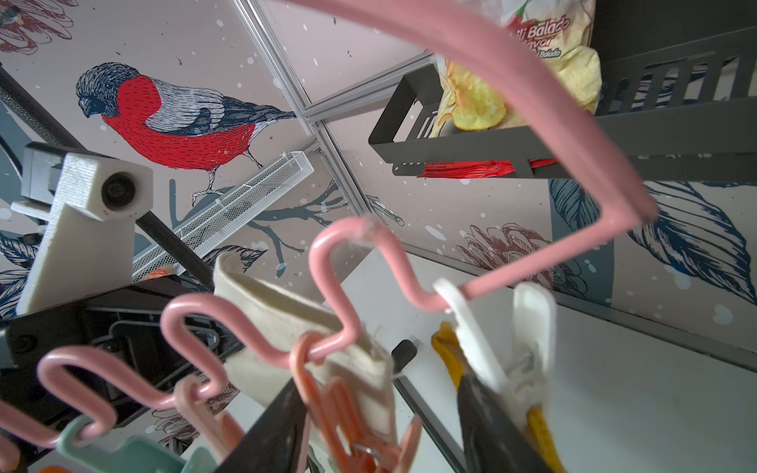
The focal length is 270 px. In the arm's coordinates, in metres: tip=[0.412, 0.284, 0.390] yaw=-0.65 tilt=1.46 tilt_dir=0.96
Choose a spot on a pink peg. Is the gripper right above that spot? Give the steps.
Pink peg: at (327, 401)
Where the gripper would land: (381, 385)
Error right in the image ≈ -0.016 m
Error up in the image ≈ -0.006 m
Image right, in the arm's axes = (cos(yaw), sin(yaw)) = (cos(-0.65), sin(-0.65)) = (0.796, -0.605)
Image up, in the arm's axes = (-sin(yaw), cos(yaw)) = (0.605, 0.796)
Move = error right * image right + error up * image up = -0.016 * (0.796, -0.605) + (-0.006) * (0.605, 0.796) = (-0.016, 0.005) m
New position = tip + move = (0.412, 0.284) + (-0.016, 0.005) = (0.396, 0.289) m
Length of the move = sqrt((-0.016)^2 + 0.005^2) = 0.017 m
Lined up (within 0.02 m)? 0.017 < 0.02, so yes
